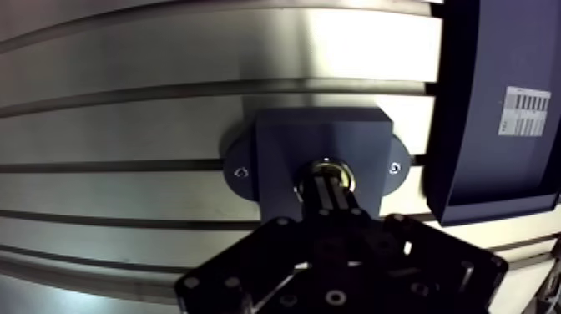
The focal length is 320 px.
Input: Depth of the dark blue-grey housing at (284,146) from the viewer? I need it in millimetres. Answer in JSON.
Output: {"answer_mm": 170}
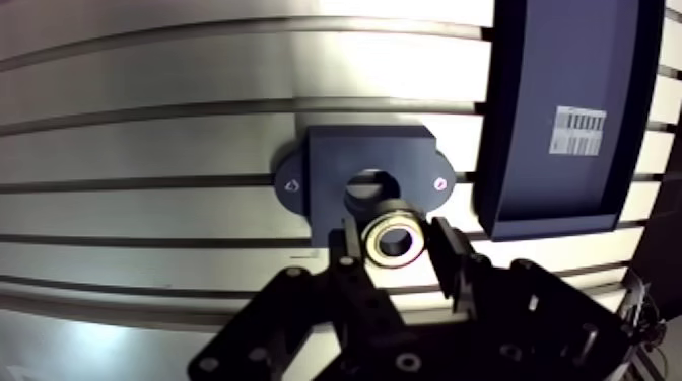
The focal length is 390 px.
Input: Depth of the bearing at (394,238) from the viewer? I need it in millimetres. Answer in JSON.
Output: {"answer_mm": 182}
